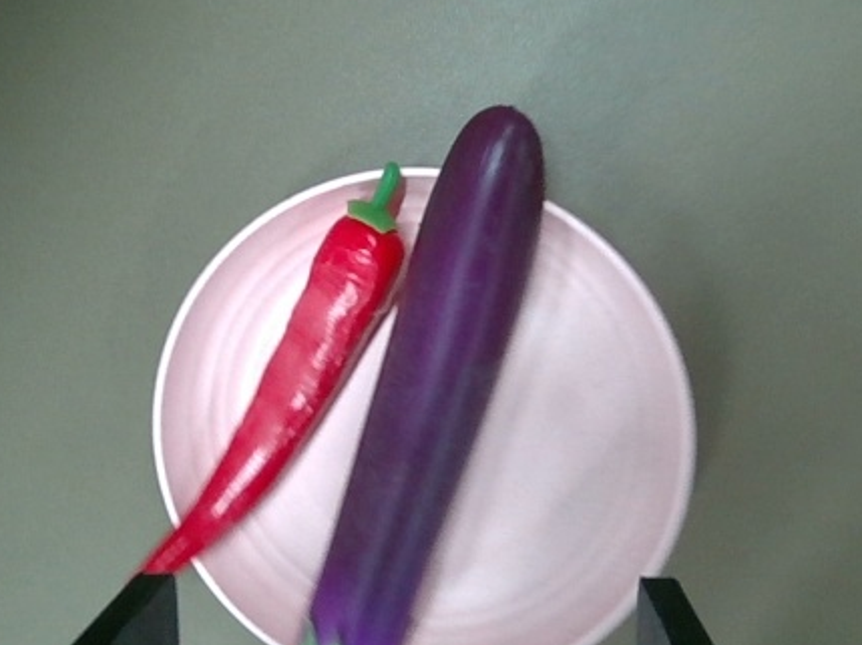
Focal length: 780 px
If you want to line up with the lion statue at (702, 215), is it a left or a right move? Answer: No lion statue in view, so I can't say.
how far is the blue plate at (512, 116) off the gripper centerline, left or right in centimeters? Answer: I can't see the blue plate here.
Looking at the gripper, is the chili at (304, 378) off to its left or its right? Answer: left
